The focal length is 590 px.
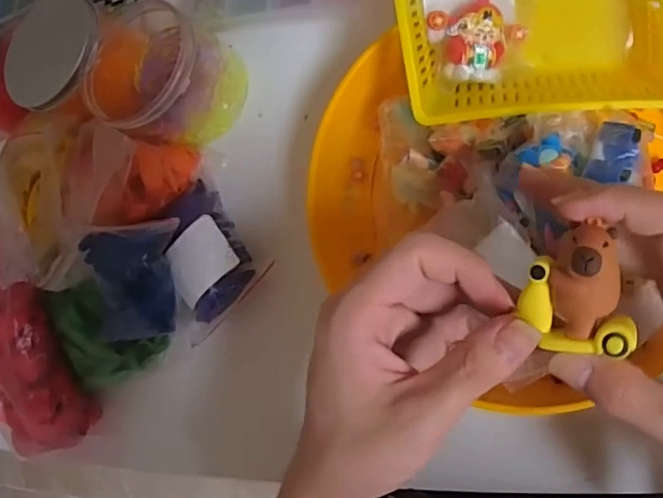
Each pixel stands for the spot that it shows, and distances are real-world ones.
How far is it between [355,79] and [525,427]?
0.814 ft

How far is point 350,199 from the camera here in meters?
0.39

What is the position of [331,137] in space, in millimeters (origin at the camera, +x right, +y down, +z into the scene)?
(-2, -68, 358)

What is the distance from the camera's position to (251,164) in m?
0.42

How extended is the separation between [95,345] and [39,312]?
5.4cm

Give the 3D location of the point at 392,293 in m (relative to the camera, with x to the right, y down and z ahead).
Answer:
(0.024, 0.018, 0.233)

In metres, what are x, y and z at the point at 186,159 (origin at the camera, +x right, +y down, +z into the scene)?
(-0.104, -0.065, 0.409)

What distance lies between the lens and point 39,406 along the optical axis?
0.40m

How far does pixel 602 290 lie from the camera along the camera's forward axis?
0.669 ft

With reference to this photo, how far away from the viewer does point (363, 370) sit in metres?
0.23

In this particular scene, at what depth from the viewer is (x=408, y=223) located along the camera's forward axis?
360 millimetres

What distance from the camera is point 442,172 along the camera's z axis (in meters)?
0.33

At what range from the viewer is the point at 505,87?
339 mm

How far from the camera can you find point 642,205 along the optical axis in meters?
0.20

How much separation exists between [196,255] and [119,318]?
0.07 meters

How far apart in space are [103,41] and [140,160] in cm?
8.9
